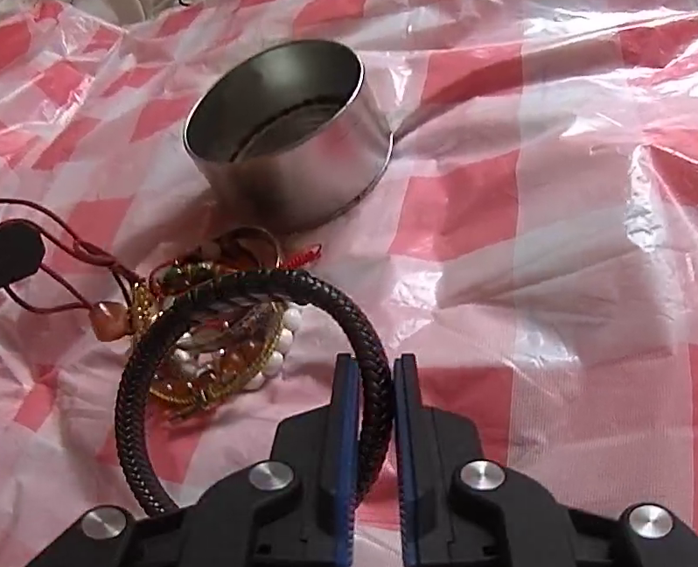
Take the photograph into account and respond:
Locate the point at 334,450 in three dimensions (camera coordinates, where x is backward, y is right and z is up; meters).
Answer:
(-0.089, -0.003, -0.028)

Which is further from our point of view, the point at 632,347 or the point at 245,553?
the point at 632,347

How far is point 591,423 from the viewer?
139 millimetres

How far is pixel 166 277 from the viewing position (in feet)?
0.790

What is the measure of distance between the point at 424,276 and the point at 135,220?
0.584ft

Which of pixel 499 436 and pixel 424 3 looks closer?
pixel 499 436

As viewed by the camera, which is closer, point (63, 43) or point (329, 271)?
point (329, 271)

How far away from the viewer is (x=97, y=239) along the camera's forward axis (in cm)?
29.6

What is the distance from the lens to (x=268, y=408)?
196 mm

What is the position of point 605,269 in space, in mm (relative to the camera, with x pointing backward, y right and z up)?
(-161, 83, 3)

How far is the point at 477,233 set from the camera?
8.20 inches

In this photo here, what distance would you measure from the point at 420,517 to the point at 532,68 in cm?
25.5

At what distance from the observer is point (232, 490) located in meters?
0.077

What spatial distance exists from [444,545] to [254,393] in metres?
0.141

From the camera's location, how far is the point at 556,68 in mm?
257

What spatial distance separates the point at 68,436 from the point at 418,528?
0.214m

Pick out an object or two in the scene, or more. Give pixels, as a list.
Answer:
- red cord [59, 268]
- black braided bracelet [138, 408]

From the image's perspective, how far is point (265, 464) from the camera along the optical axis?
8.4 centimetres
